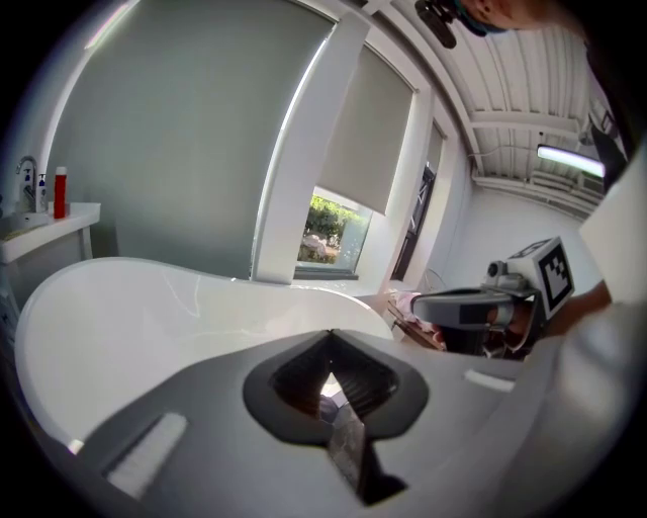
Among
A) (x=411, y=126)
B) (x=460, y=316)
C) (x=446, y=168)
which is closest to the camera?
(x=460, y=316)

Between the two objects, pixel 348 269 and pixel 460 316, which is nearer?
pixel 460 316

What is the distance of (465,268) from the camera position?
2.075 metres

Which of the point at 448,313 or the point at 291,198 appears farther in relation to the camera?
the point at 291,198

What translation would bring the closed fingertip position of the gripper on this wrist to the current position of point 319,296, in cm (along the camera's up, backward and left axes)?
(-18.3, -76.6, 3.6)

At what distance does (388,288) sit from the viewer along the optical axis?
4.866ft

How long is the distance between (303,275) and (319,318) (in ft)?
1.326

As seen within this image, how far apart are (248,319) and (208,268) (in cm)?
35.4

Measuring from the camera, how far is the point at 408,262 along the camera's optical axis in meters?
1.851

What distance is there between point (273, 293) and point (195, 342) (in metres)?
0.464

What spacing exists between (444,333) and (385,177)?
1.291 m

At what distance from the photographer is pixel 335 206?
1221mm

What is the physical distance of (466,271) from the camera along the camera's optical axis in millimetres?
2063

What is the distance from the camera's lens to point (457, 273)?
7.192ft

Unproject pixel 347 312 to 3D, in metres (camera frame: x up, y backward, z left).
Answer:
(-0.322, -0.849, -0.131)

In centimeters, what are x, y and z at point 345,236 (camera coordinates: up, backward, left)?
(19.0, -137.7, -18.8)

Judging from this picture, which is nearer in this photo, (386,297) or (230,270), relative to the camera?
(230,270)

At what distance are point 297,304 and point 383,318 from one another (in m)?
0.552

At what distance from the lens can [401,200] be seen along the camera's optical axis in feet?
3.791

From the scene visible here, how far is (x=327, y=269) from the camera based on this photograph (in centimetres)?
139.0

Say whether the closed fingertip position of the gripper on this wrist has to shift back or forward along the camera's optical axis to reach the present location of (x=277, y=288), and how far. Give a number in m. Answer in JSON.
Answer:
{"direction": "forward", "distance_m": 0.639}

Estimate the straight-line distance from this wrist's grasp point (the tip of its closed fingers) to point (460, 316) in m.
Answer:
0.125

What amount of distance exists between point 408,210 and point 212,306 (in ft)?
4.754

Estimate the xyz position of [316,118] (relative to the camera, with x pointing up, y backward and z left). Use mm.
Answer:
(686, -600, 39)

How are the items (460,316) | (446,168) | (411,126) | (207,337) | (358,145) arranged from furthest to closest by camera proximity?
(446,168) > (411,126) > (358,145) > (207,337) > (460,316)

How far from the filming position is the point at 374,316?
29.71 inches

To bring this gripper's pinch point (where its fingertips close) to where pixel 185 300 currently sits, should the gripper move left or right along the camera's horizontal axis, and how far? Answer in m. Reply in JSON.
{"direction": "left", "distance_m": 0.606}
